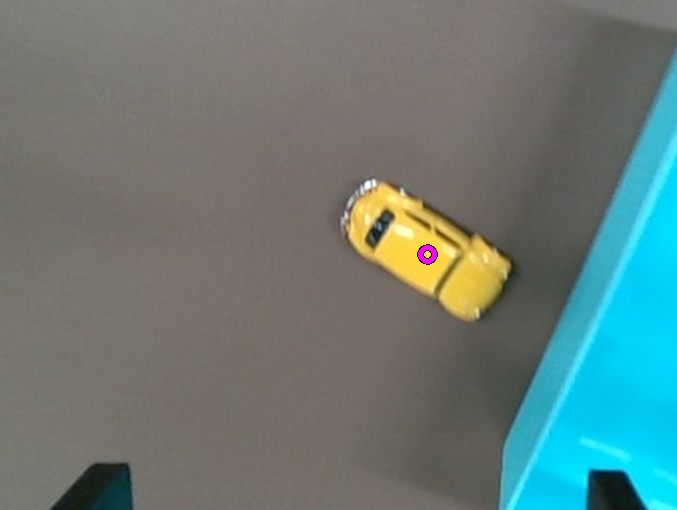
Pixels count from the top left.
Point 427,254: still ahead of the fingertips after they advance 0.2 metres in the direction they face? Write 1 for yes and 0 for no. 1
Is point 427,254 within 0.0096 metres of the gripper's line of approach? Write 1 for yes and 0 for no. 0
